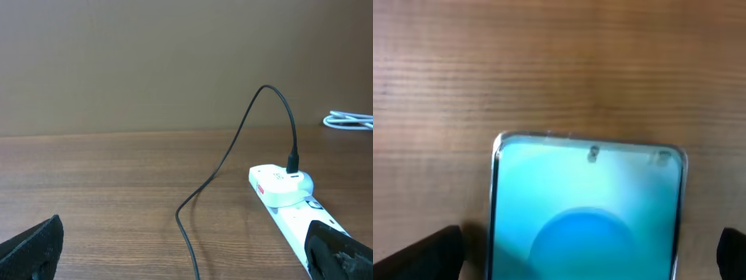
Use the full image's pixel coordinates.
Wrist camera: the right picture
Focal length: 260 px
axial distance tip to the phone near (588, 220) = 0.007 m.
